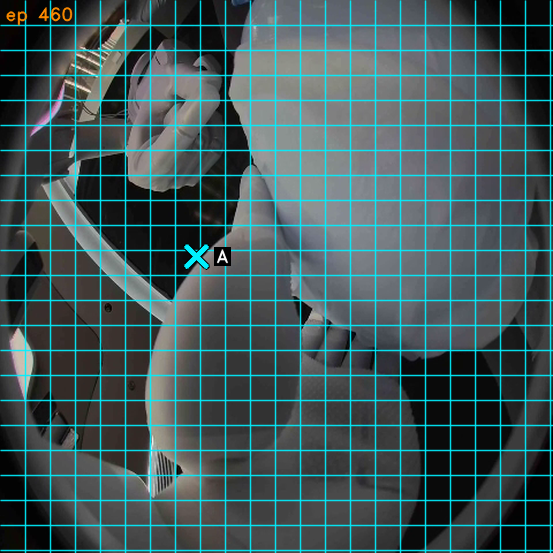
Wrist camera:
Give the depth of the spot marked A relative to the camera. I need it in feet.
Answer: 4.2
